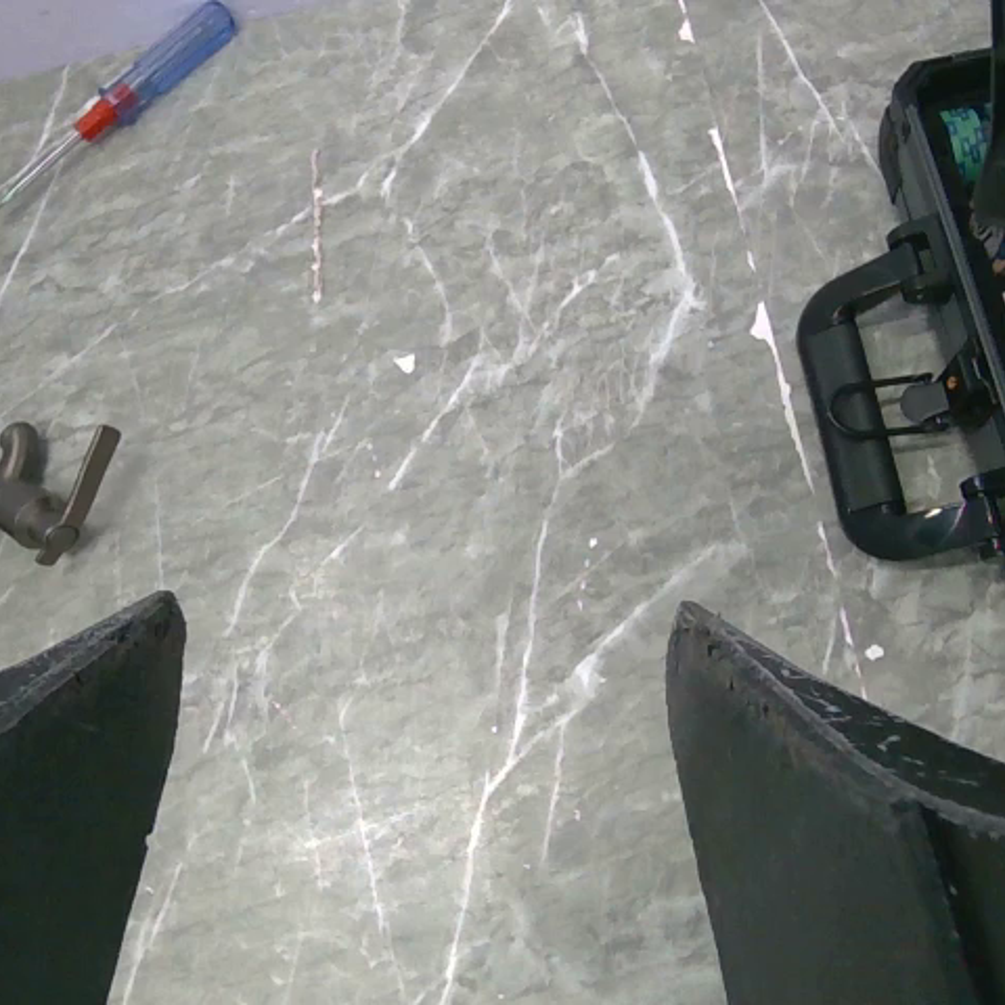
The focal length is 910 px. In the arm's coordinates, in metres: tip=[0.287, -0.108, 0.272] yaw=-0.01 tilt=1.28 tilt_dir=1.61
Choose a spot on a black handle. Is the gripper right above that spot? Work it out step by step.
Black handle: pixel (899, 534)
Going straight down, the gripper lands at: (537, 780)
Error right in the picture ≈ 0.154 m
Error up in the picture ≈ 0.095 m
Picture right, in the arm's axes = (cos(yaw), sin(yaw)) = (cos(-0.01), sin(-0.01)) = (1.000, -0.010)
Picture up, in the arm's axes = (-sin(yaw), cos(yaw)) = (0.010, 1.000)
Move = error right × picture right + error up × picture up = 0.154 × (1.000, -0.010) + 0.095 × (0.010, 1.000) = (0.155, 0.093) m
Target = tip + move = (0.287, -0.108) + (0.155, 0.093) = (0.442, -0.015) m
Length of the move = √(0.155² + 0.093²) = 0.181 m
Lined up (within 0.02 m)? 0.181 ≥ 0.02, so no
